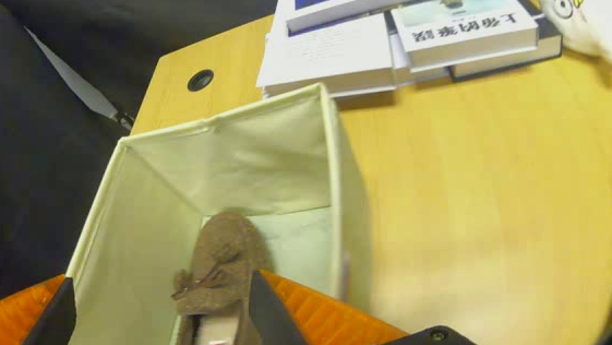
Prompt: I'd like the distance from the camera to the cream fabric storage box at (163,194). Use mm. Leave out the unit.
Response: 324

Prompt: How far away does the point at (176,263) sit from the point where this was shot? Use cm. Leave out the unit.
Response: 33.7

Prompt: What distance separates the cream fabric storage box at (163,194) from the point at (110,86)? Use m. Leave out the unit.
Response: 0.759

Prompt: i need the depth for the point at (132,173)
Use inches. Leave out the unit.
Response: 11.1

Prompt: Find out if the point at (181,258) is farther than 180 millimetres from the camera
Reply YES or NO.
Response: YES

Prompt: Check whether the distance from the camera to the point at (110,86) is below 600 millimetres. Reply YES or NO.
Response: NO

